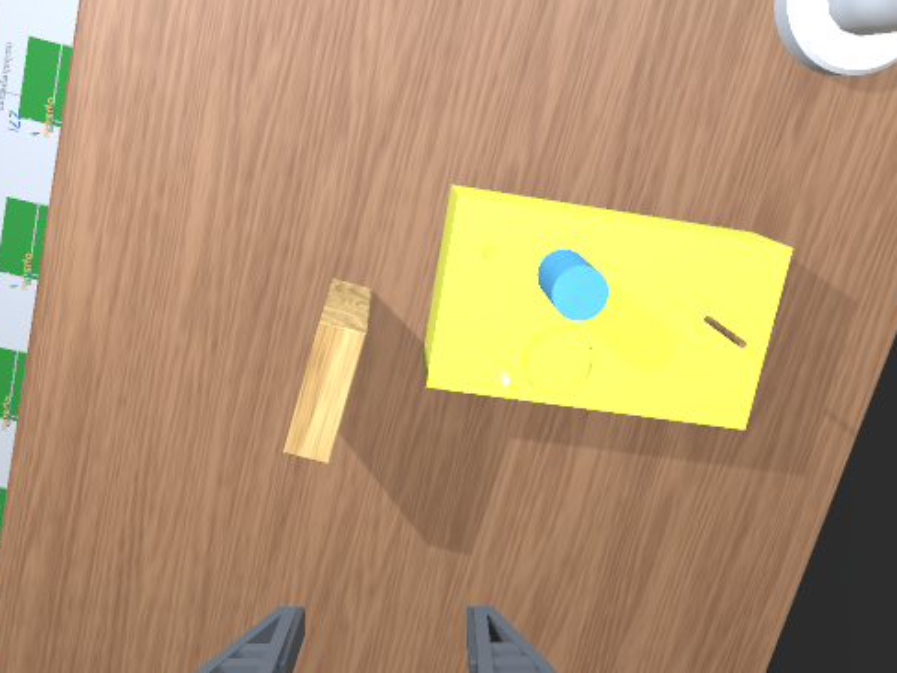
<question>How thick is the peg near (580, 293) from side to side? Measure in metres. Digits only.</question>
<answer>0.030</answer>
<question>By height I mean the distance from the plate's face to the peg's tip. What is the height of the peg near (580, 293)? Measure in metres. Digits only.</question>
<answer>0.045</answer>
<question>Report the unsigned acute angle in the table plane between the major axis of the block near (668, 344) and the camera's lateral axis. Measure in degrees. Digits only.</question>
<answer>9</answer>
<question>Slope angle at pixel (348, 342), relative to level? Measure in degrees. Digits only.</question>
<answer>0</answer>
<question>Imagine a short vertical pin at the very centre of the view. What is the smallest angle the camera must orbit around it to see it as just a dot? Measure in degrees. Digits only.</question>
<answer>17</answer>
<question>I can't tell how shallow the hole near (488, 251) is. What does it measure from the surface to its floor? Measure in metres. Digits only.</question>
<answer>0.005</answer>
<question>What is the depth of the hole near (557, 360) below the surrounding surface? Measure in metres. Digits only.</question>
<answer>0.005</answer>
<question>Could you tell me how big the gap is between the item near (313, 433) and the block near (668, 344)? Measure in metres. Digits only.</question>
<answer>0.039</answer>
